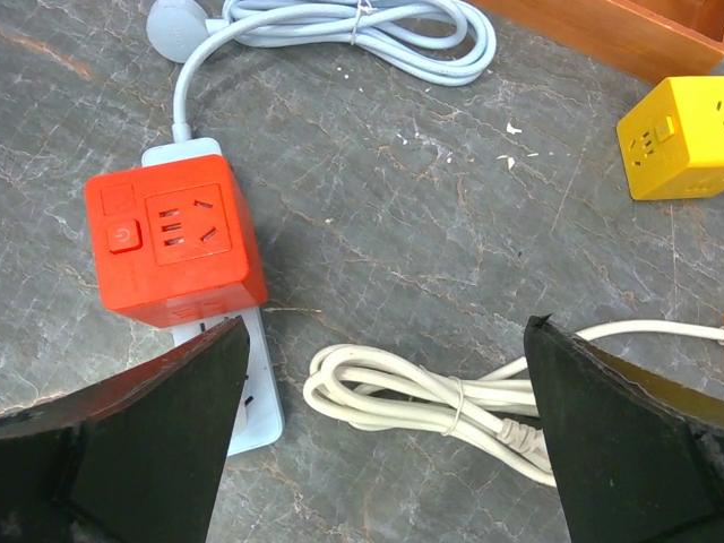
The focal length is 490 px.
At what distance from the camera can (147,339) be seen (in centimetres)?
28.2

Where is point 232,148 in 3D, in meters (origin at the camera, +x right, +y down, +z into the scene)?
(-0.081, -0.077, 0.313)

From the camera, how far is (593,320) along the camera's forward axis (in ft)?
0.985

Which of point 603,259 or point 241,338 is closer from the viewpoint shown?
point 241,338

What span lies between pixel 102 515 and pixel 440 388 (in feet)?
0.639

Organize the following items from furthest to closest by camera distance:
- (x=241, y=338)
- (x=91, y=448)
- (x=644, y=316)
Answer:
1. (x=644, y=316)
2. (x=241, y=338)
3. (x=91, y=448)

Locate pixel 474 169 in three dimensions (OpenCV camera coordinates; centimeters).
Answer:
(7.5, -6.8, 32.0)

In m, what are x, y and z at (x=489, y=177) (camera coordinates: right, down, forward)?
(0.085, -0.063, 0.319)

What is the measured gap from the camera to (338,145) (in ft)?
1.043

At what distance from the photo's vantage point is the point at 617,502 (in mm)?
87

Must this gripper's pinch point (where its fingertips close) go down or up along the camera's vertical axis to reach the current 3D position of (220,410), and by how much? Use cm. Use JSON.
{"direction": "down", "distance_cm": 1.8}

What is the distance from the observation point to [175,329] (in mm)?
257

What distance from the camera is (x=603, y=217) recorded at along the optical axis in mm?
317

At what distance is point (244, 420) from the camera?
0.248 meters

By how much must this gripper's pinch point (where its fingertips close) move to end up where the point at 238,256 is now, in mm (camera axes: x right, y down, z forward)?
(-59, -24, 58)

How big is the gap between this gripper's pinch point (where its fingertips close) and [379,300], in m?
0.146

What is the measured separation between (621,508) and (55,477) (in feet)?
0.299

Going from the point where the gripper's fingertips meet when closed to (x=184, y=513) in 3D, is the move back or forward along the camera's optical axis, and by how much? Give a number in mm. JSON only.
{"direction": "back", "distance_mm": 43}

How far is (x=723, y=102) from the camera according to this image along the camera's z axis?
0.275 m

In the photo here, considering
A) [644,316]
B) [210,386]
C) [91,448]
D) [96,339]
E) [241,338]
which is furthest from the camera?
[644,316]

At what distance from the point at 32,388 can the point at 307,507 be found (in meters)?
0.162

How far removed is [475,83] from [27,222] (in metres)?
0.295

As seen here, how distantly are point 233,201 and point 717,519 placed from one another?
0.630 ft

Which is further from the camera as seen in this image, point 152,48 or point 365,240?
point 152,48

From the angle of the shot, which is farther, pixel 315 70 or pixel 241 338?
pixel 315 70

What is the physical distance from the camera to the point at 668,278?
31.0 cm

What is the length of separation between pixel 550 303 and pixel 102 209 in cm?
24.9
